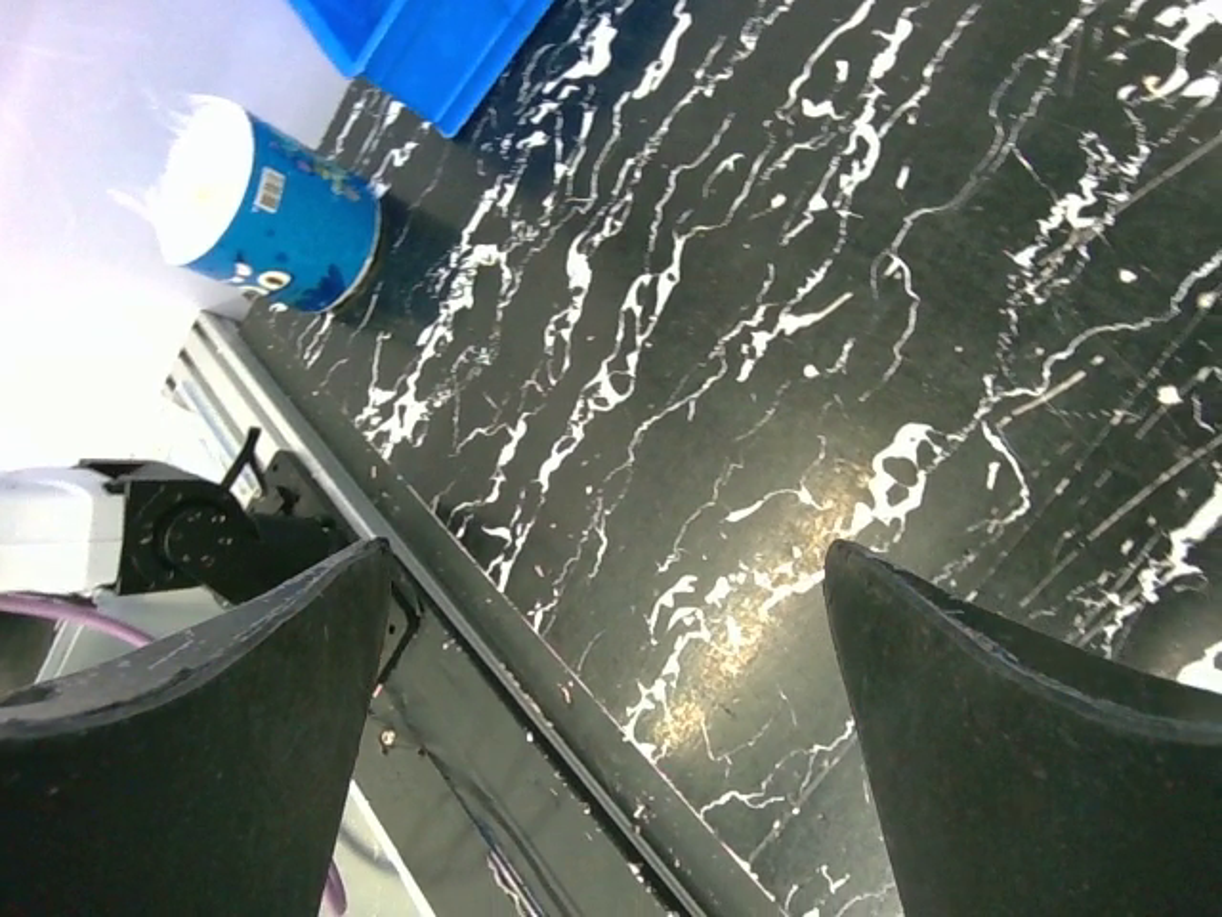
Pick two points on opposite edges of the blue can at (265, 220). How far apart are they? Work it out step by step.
True size ≈ 10.4 cm
Edges: (233, 286), (303, 146)
Size in pixels = √((303 - 233)² + (286 - 146)²) = 157 px
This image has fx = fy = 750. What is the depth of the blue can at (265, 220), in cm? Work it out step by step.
Distance from the camera = focal length × true size / size in pixels = 750 × 10.4 / 157 = 49.7 cm
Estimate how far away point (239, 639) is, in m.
0.095
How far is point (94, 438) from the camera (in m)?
0.680
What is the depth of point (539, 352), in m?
0.439
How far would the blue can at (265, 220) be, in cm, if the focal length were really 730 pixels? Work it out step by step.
Distance from the camera = focal length × true size / size in pixels = 730 × 10.4 / 157 = 48.4 cm
